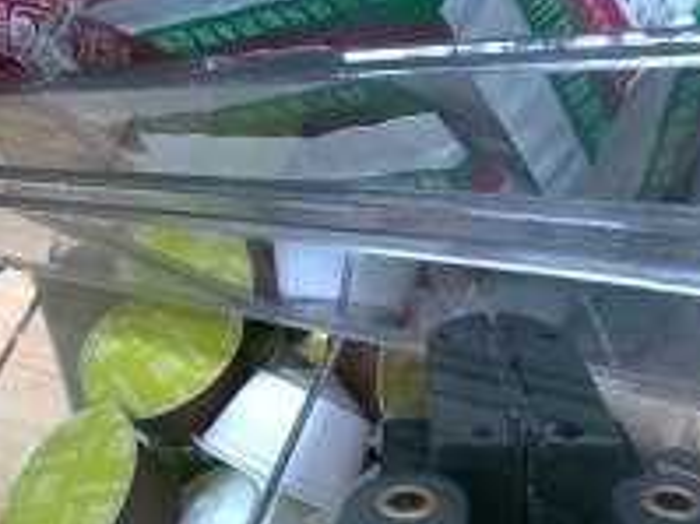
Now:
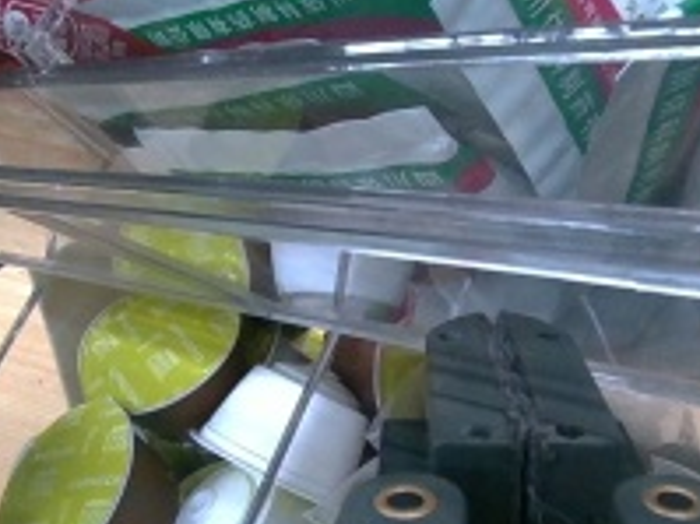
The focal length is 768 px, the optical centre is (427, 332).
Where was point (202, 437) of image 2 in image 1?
[204, 442]
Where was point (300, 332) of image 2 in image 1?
[303, 336]
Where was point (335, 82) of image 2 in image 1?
[343, 88]
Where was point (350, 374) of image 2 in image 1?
[353, 379]
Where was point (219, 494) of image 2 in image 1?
[223, 498]
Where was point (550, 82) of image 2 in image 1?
[558, 88]
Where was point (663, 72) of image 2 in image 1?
[673, 79]
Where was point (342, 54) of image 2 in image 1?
[351, 61]
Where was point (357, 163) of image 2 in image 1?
[363, 169]
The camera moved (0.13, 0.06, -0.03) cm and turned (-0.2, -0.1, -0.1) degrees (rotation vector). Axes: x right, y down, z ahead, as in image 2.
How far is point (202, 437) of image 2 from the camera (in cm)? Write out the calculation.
In image 1: (204, 442)
Lens distortion: small
Without the rotation = (204, 442) rotated by (0.2, 0.1, 0.1) degrees = (205, 439)
Shift in x = 205 - 202 = 3 px, too small to triangulate
Depth ≈ 21.4 cm
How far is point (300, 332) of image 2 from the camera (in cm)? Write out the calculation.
In image 1: (303, 336)
Lens distortion: small
Without the rotation = (303, 336) rotated by (0.2, 0.1, 0.1) degrees = (304, 333)
Shift in x = 304 - 300 = 4 px, too small to triangulate
Depth ≈ 23.4 cm
